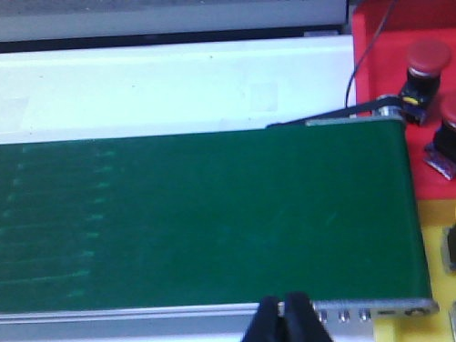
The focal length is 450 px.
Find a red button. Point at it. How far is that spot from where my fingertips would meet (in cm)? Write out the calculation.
Where the fingertips would meet: at (293, 330), depth: about 11.7 cm
Red button: at (427, 55), depth: about 37.6 cm
Forward = object depth - fingertip depth = 37.6 - 11.7 = 25.9 cm
Right of the fingertips: about 11.8 cm
Down from the fingertips: about -15.9 cm
Straight-line distance = sqrt(forward^2 + right^2 + down^2) = sqrt(25.9^2 + 11.8^2 + (-15.9)^2) = 32.6 cm
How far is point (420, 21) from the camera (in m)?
0.49
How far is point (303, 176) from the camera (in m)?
0.34
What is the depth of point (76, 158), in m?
0.36
